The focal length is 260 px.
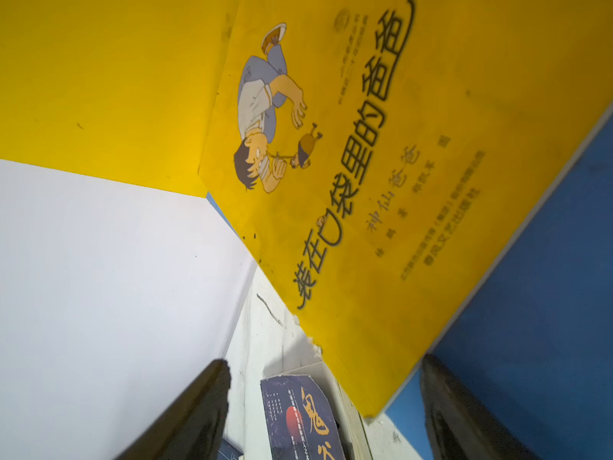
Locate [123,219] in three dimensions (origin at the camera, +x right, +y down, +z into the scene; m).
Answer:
(-0.208, -0.011, 0.309)

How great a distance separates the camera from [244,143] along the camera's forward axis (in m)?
0.171

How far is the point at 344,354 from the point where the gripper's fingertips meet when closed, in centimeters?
1.6

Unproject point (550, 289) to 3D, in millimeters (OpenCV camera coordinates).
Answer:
(72, 16, 73)

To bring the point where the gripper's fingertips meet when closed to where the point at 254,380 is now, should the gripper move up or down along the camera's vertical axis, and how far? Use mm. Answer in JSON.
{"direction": "down", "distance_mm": 162}

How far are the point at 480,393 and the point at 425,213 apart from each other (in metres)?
0.058

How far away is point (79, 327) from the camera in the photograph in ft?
1.085

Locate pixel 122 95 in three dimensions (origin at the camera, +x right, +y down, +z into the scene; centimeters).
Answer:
(-12.5, -8.7, 18.3)

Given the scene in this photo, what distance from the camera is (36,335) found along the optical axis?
0.306 metres

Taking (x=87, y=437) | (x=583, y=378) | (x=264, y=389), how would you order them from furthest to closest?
(x=87, y=437) → (x=264, y=389) → (x=583, y=378)

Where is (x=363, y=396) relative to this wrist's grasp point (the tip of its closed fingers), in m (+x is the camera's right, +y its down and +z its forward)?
(0.017, 0.012, 0.004)

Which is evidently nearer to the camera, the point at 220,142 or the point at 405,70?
the point at 405,70

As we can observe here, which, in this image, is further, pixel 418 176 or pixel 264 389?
pixel 264 389

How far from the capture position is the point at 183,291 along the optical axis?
1.310 ft

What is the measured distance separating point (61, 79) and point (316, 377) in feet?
1.098

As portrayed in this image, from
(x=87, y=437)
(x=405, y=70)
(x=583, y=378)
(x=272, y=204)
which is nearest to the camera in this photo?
(x=583, y=378)

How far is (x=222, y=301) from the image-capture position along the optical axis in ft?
1.496

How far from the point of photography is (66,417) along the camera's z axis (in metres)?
0.370

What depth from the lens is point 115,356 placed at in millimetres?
376

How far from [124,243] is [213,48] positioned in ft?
0.783

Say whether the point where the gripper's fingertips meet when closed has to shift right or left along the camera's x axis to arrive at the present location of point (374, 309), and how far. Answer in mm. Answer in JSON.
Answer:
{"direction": "right", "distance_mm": 22}

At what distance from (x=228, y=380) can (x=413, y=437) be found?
7.6cm

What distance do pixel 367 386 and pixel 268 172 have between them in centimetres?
11.2

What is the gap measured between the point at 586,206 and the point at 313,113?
0.348ft

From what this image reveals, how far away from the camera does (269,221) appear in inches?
5.79

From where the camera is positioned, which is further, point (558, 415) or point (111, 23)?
point (111, 23)

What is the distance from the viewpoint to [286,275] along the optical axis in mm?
133
